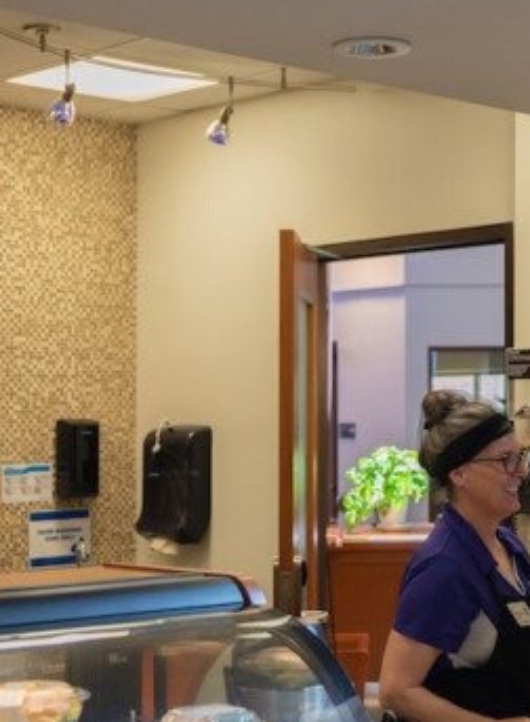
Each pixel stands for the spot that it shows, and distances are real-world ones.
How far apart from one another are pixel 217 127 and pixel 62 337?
1.93 m

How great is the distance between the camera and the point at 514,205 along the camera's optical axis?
239 inches

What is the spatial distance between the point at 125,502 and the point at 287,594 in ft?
10.6

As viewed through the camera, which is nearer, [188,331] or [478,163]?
[478,163]

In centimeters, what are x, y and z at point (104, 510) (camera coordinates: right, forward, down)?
(-77, 812, 71)

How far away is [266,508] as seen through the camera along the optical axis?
7.43 metres

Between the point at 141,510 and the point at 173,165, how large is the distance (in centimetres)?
165

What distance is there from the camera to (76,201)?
7.94 m

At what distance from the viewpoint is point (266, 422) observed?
7.42 m

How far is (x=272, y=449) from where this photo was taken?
7.42 m

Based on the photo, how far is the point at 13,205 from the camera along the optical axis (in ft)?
25.3

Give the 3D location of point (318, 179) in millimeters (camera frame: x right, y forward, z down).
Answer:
(232, 7182, -785)

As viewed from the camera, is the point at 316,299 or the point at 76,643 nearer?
the point at 76,643

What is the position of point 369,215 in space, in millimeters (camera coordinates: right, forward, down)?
(439, 6972, -611)

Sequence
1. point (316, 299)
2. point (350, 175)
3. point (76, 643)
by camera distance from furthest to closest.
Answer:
point (350, 175), point (316, 299), point (76, 643)

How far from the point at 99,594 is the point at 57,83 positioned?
205 inches

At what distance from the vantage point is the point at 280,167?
737 cm

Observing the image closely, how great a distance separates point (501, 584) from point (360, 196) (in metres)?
3.59

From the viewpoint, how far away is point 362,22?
122 inches

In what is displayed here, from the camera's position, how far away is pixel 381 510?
7616mm

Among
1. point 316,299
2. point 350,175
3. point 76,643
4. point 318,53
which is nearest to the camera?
point 76,643

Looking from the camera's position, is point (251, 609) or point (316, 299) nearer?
point (251, 609)

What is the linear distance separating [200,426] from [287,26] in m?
4.72
